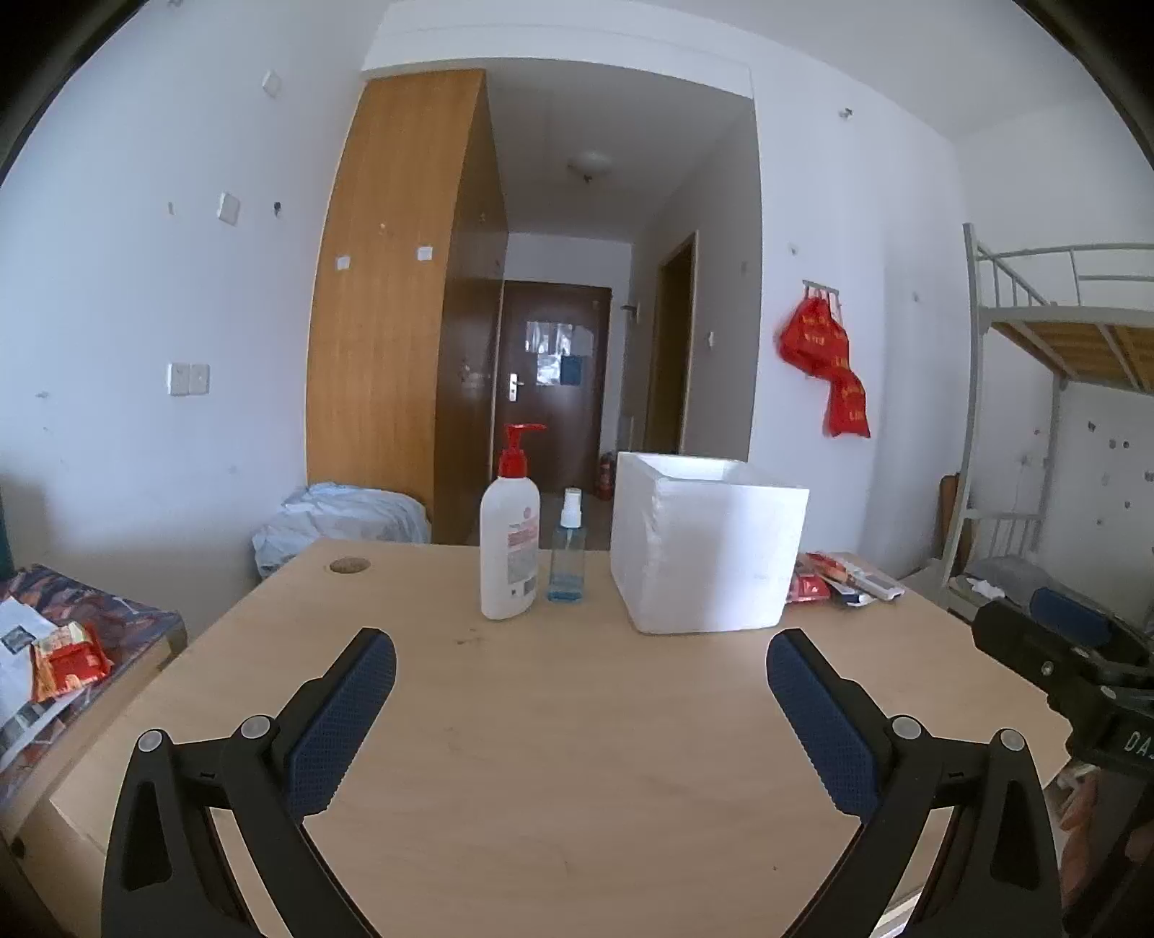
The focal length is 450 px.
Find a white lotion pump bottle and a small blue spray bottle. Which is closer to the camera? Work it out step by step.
White lotion pump bottle: pixel (511, 506), depth ≈ 41.9 cm
Small blue spray bottle: pixel (567, 568), depth ≈ 49.1 cm
Comparison: 41.9 < 49.1
Closer to the camera: white lotion pump bottle
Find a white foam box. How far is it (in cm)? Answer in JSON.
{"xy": [707, 535], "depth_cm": 40.8}
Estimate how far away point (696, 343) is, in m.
2.272
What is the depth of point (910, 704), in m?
0.293
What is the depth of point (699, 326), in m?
2.215
